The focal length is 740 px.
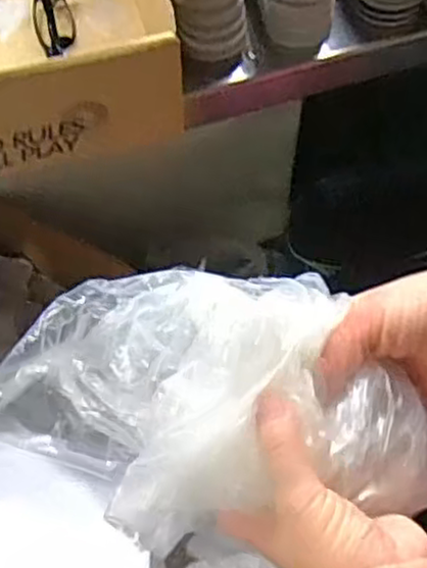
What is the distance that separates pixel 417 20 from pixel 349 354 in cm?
33.9

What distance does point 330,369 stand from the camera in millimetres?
369

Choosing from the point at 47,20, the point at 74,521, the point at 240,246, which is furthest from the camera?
the point at 240,246

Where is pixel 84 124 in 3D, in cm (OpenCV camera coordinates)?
(-8.8, -10.8, 49.4)

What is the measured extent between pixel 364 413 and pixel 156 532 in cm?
11.6

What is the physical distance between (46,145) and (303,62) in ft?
0.701

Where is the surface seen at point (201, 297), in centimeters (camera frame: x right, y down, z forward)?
(-0.6, 0.7, 37.9)

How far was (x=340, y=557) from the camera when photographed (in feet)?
1.033

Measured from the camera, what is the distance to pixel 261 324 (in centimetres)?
35.5

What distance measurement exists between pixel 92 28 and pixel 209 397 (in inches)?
14.63

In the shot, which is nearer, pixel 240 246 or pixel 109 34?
pixel 109 34

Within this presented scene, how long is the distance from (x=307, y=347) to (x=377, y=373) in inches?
1.39

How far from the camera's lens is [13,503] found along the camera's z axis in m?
0.642

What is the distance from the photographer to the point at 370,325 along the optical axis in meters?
0.368

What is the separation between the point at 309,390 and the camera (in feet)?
1.185

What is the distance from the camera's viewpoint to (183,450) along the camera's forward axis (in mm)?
346

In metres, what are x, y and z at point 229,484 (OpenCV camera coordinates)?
(0.007, 0.095, 0.350)

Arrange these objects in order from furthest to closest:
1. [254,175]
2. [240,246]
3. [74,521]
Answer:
[254,175] > [240,246] > [74,521]

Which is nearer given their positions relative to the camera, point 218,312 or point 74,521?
point 218,312

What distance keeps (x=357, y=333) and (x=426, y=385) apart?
50mm

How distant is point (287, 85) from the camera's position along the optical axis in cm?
59.0

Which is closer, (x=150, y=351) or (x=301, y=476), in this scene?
(x=301, y=476)

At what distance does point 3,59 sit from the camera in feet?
1.894
